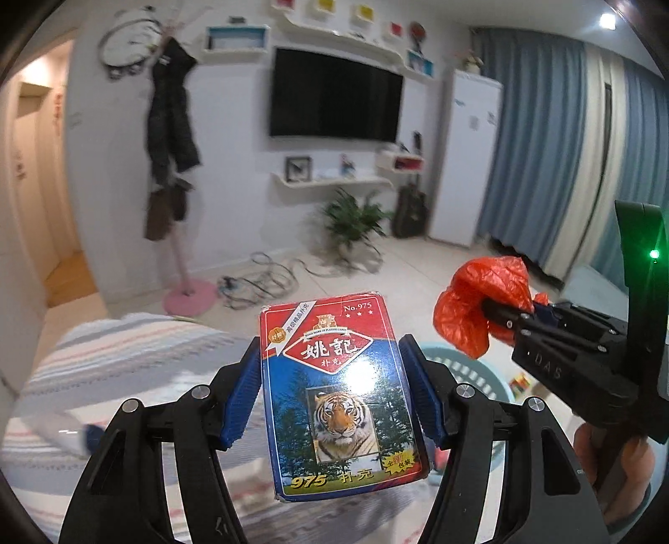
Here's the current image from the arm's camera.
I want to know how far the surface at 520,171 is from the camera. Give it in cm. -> 184.5 cm.
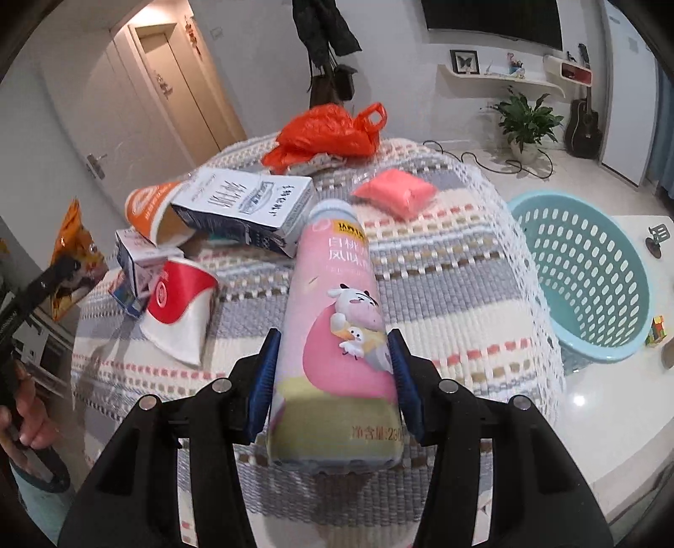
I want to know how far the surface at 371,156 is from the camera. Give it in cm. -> 28.6 cm.
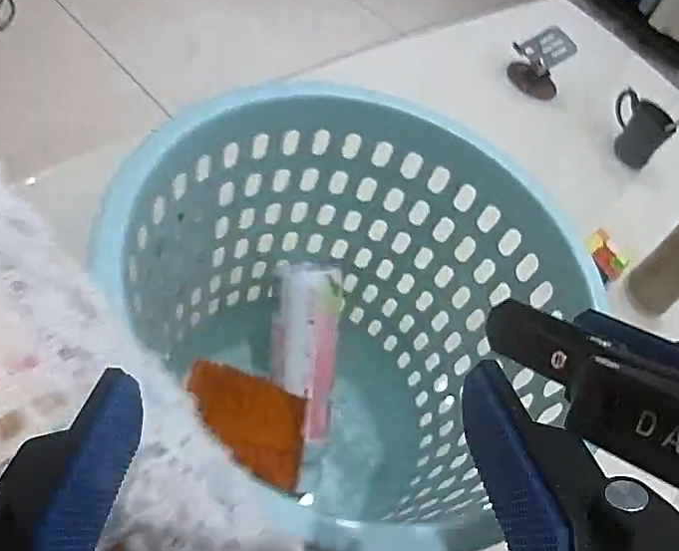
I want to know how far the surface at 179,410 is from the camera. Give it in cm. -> 15.4 cm.
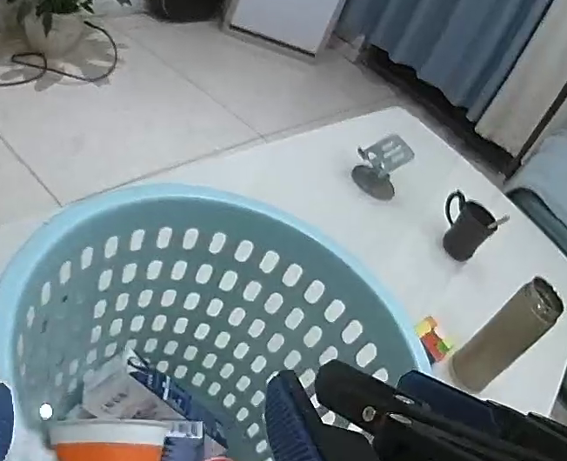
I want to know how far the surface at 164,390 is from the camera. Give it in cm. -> 41.1 cm.
